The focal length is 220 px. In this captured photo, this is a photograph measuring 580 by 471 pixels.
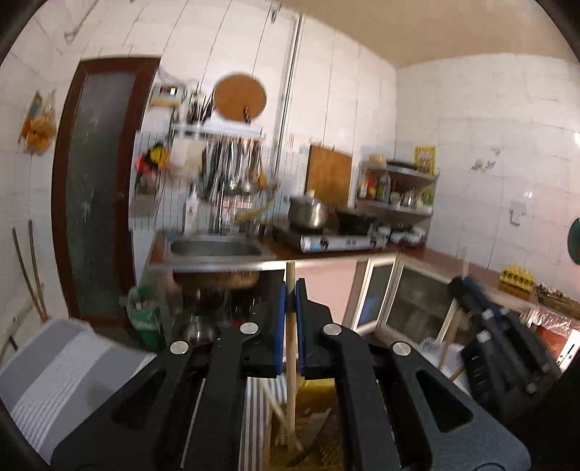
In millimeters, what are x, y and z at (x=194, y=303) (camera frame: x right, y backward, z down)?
(-626, -1331, 477)

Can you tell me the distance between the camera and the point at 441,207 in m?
1.647

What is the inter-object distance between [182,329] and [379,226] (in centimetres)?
189.8

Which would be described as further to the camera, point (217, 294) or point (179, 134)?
point (217, 294)

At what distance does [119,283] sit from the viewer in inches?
45.18

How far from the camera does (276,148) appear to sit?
145.7 centimetres

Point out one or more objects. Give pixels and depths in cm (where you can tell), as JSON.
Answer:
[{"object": "yellow slotted basket", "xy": [315, 399], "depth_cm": 16.2}, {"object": "thin wooden stick-like utensil", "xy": [291, 362]}, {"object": "steel sink", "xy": [218, 250], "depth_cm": 104.6}, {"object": "dark knife", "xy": [311, 442]}, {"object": "grey-and-white striped cloth", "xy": [58, 373]}]

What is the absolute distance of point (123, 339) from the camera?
106.7 centimetres

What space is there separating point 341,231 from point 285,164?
603 mm

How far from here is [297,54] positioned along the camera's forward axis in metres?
1.345

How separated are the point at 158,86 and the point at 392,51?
7.142 feet

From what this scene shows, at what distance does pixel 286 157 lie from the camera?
151.8cm

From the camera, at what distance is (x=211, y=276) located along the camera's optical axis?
3.080ft

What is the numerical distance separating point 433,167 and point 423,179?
0.169m

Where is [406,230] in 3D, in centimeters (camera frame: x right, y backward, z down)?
(106.3, -184.5, -0.2)

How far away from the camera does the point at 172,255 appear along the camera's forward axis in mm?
862

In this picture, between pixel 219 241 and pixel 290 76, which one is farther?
pixel 290 76

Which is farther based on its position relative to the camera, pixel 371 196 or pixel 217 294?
pixel 371 196
